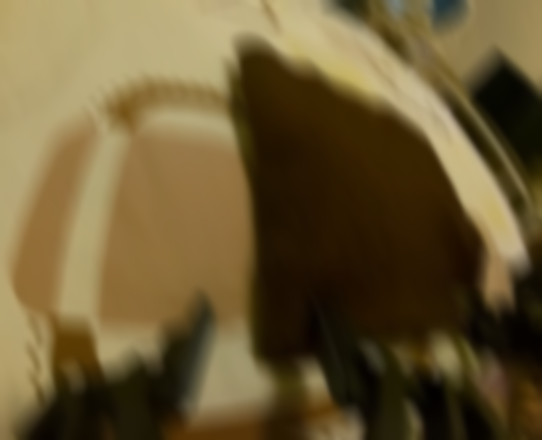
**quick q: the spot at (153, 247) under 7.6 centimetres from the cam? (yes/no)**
No.

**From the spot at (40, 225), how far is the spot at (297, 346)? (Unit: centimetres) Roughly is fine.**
13 centimetres.

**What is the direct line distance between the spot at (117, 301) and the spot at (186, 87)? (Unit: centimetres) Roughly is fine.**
17 centimetres.

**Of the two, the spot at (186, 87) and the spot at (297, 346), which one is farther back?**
The spot at (186, 87).

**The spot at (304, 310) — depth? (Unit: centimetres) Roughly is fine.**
11 centimetres.

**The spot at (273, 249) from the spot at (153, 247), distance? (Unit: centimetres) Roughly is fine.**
5 centimetres.

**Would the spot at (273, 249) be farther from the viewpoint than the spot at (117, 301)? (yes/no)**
Yes.

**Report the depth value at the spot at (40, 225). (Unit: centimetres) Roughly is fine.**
9 centimetres.

